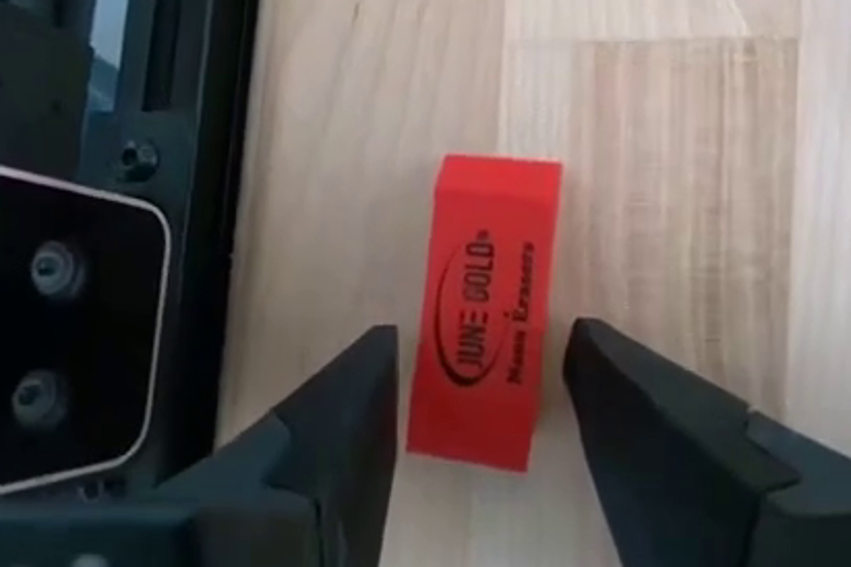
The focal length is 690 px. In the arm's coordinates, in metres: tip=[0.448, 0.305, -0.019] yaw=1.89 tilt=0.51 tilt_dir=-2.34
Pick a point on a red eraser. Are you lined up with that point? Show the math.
Red eraser: at (487, 313)
Where the gripper would land: (496, 367)
Offset right in the picture ≈ 0.001 m
Offset up in the picture ≈ 0.009 m
Picture right, in the arm's axes = (cos(yaw), sin(yaw)) = (cos(1.89), sin(1.89)) = (-0.314, 0.949)
Picture up, in the arm's axes = (-sin(yaw), cos(yaw)) = (-0.949, -0.314)
Move = offset right · picture right + offset up · picture up = 0.001 · (-0.314, 0.949) + 0.009 · (-0.949, -0.314) = (-0.009, -0.002) m
New position = tip + move = (0.448, 0.305) + (-0.009, -0.002) = (0.439, 0.303) m
Length of the move = √((-0.009)² + (-0.002)²) = 0.009 m
Lined up (within 0.02 m)? 0.009 < 0.02, so yes
